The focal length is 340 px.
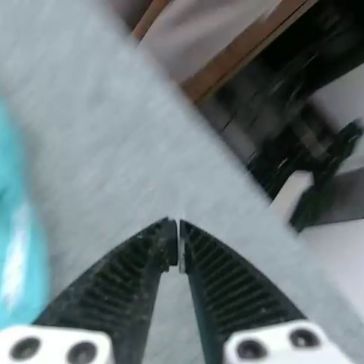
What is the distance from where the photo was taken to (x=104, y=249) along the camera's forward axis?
0.919ft

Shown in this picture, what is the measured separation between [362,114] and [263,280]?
1393mm

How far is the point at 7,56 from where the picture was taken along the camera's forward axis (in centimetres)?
28.8

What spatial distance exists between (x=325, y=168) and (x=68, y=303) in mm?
1222

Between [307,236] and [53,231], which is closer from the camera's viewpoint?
[53,231]

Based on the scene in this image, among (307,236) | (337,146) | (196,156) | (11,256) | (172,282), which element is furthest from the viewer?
(337,146)

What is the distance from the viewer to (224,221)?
340 millimetres

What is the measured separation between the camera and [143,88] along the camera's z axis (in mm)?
340

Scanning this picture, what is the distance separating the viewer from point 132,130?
0.32 metres

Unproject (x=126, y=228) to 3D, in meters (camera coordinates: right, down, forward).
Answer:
(-0.047, 0.039, 0.293)

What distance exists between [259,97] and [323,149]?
1.020ft

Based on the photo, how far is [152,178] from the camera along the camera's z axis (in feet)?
1.04

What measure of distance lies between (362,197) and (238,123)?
47.7cm

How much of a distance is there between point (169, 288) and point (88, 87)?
0.625ft

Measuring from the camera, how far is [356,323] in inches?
15.07

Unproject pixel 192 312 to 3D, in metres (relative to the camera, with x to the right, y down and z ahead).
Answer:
(0.009, 0.113, 0.299)

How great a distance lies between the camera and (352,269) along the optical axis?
821 mm

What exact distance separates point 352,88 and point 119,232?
1329 millimetres

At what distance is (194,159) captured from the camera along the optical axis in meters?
0.34

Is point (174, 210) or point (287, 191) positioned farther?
point (287, 191)

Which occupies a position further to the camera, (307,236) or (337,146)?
(337,146)

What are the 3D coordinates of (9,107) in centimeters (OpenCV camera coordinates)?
(-13.5, -5.9, 27.8)

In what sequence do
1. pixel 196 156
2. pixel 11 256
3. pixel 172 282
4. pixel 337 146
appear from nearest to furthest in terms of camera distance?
pixel 11 256
pixel 172 282
pixel 196 156
pixel 337 146
